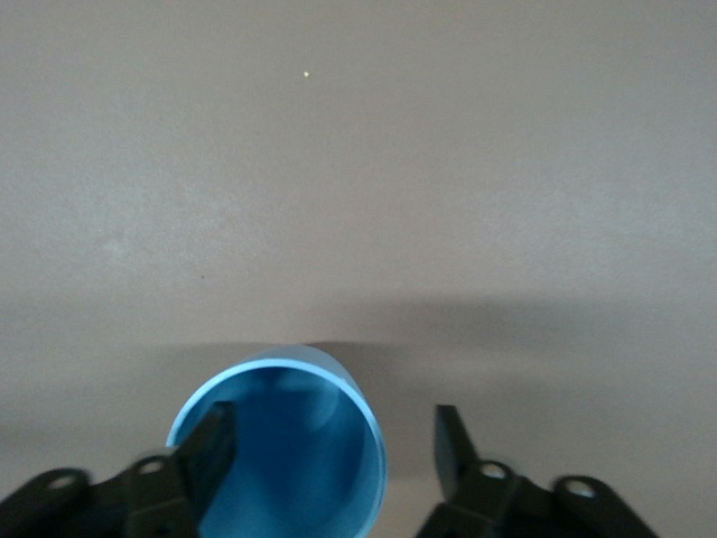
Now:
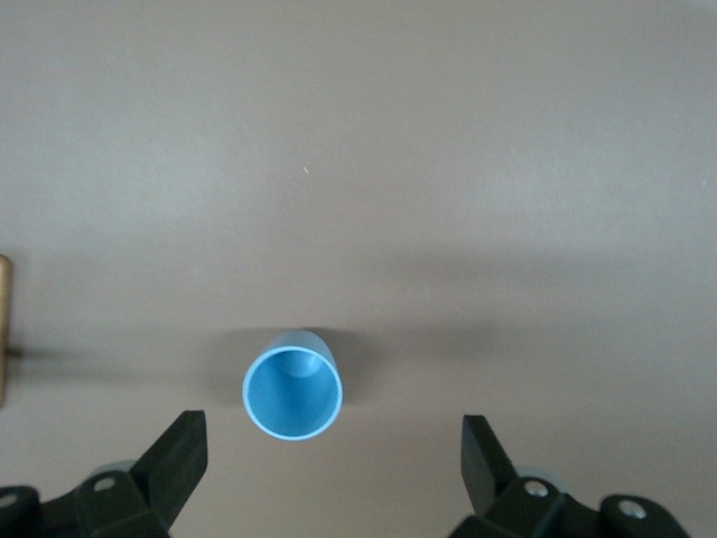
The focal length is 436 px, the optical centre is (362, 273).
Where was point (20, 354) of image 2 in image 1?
out of view
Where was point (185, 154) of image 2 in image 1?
[102, 43]
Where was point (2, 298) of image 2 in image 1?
out of view
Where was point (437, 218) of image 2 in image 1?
[529, 152]
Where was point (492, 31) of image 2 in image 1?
out of view
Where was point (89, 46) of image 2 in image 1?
out of view
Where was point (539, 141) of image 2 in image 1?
[691, 27]
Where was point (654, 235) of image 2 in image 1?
out of view
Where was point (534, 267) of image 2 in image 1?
[692, 236]
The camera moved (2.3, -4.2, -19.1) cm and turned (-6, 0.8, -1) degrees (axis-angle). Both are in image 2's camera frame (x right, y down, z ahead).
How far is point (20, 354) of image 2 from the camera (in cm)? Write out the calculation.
Same point in image 1: out of view, so can't triangulate
Estimated depth ≈ 42.5 cm
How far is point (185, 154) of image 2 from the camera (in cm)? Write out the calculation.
Same point in image 1: (102, 43)
Lens distortion: small
Corrected for the turn = (102, 43) rotated by (6, -0.8, 1) degrees = (81, -26)
Parallax in y = -26 − 154 = -180 px
Pixels from centre = -26 − 273 = -299 px
Depth = (focal length × move down − pixels from centre × move ahead) / parallax = (436 × (-4.2) − (-299) × (-19.1)) / (-180) = (-1831.2 − 5710.9) / (-180) = -7542.1 / (-180) = 41.9 cm
